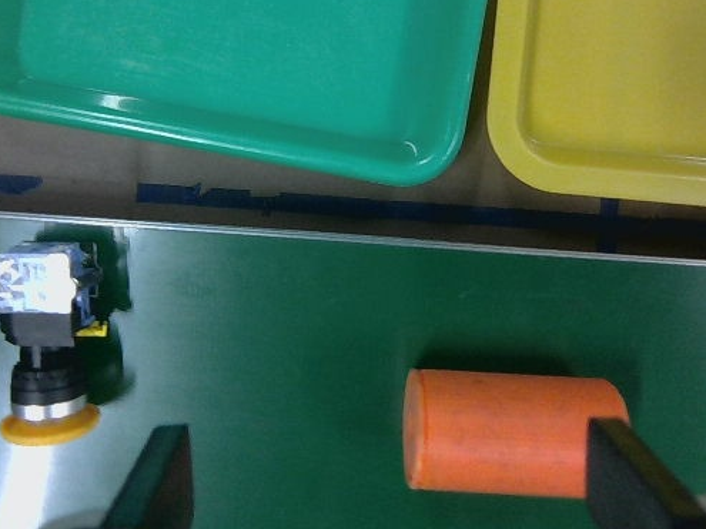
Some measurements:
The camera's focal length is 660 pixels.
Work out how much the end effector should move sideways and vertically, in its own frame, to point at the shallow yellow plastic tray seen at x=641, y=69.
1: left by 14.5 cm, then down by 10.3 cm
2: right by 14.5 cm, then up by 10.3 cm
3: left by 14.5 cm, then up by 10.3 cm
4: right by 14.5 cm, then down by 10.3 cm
2
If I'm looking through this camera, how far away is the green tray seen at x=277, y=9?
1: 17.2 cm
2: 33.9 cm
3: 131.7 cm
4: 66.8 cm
2
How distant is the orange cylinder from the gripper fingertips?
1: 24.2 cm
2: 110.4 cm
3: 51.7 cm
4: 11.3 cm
4
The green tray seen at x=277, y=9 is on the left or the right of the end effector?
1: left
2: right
1
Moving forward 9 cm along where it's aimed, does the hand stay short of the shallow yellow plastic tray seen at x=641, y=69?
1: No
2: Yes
2
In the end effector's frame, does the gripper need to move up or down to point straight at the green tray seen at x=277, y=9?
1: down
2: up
2
